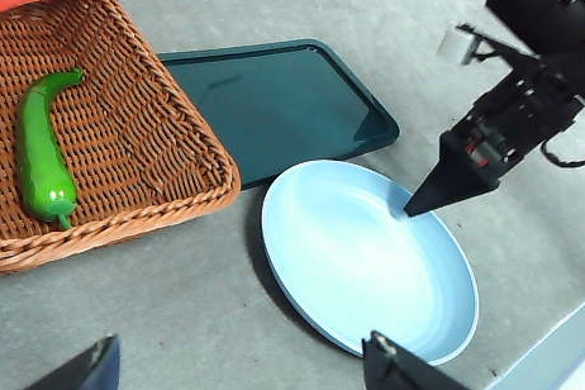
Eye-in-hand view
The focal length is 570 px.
**Question:** If the image were flipped top to bottom before planning, on which side, left or right, would the brown wicker basket located at (158, 95) appear?
**Answer:** left

**Question:** Hit the brown wicker basket located at (158, 95) from its left side, as seen in the image: would it move toward the picture's middle?
**Answer:** yes

